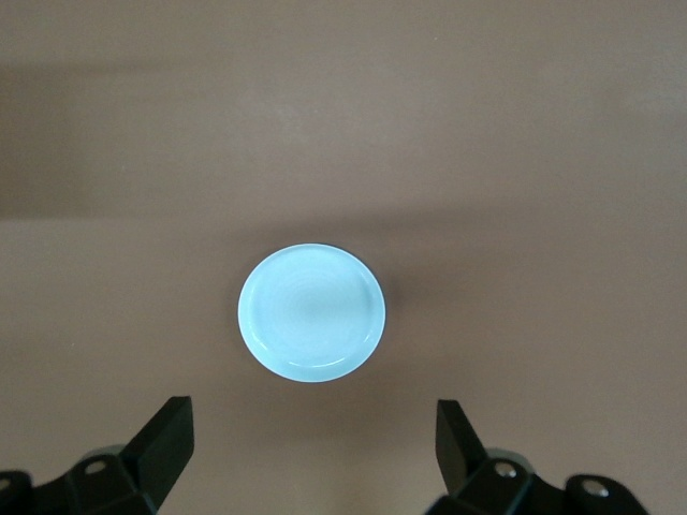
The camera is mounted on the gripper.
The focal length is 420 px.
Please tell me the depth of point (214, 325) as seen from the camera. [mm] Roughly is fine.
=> The depth is 545mm.
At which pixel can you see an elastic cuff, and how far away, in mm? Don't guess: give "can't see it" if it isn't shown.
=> can't see it
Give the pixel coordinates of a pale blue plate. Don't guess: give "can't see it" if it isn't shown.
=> (311, 311)
